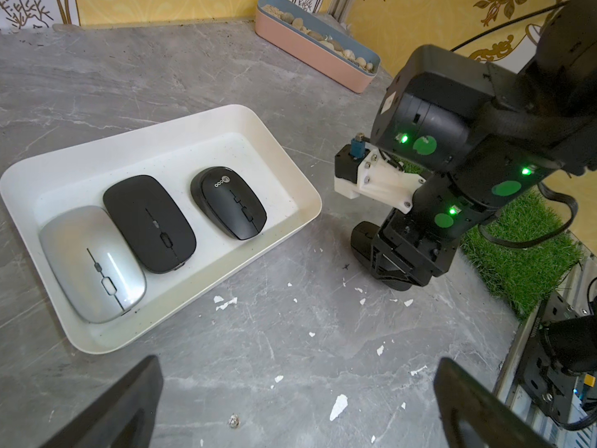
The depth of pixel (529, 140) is 180 millimeters.
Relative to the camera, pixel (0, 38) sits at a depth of 339 millimeters.
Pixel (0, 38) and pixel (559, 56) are 580 millimeters apart.
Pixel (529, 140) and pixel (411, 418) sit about 277 millimeters from each other.
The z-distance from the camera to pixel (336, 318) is 330 millimeters.
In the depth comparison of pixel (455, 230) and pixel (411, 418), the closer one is pixel (455, 230).
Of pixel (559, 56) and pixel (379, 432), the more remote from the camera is pixel (379, 432).
